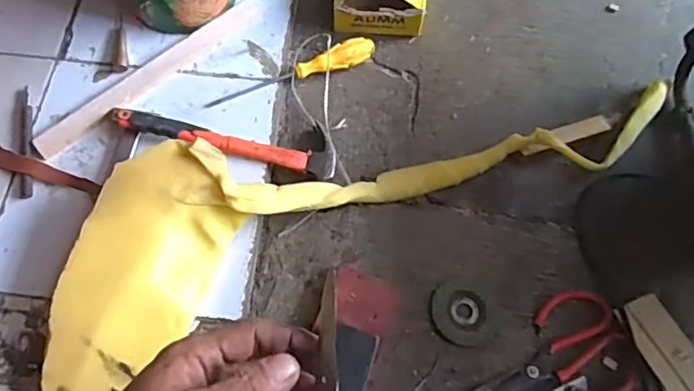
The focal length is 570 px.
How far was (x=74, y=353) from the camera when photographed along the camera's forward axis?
1.820 feet

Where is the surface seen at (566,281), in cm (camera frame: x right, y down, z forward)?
(22.9, 8.6, 64.3)

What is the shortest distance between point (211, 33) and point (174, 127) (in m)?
0.15

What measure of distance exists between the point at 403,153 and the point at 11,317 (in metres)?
0.46

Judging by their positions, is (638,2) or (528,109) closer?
(528,109)

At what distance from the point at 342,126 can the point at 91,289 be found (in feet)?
1.09

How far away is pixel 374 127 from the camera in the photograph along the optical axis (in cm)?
70.6

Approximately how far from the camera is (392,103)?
71.9 centimetres

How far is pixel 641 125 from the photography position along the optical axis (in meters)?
0.70

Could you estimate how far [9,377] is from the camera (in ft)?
1.87

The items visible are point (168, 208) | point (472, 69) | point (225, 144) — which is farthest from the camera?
point (472, 69)

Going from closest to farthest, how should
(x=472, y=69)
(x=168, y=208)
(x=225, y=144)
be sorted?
(x=168, y=208), (x=225, y=144), (x=472, y=69)

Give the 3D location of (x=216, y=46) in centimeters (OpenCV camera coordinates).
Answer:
(-17.2, -19.6, 71.7)

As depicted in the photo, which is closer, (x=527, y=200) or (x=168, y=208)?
(x=168, y=208)

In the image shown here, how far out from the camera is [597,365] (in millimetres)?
619

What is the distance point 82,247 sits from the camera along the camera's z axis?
570 mm

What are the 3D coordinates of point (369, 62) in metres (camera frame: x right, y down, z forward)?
(0.027, -0.177, 0.736)

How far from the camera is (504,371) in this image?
24.00 inches

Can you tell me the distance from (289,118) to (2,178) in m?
0.34

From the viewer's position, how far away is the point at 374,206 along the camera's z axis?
0.67 meters

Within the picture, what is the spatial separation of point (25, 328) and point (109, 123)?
0.790 ft

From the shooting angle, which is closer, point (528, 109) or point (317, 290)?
point (317, 290)

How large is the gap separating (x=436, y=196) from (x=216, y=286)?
0.875 ft
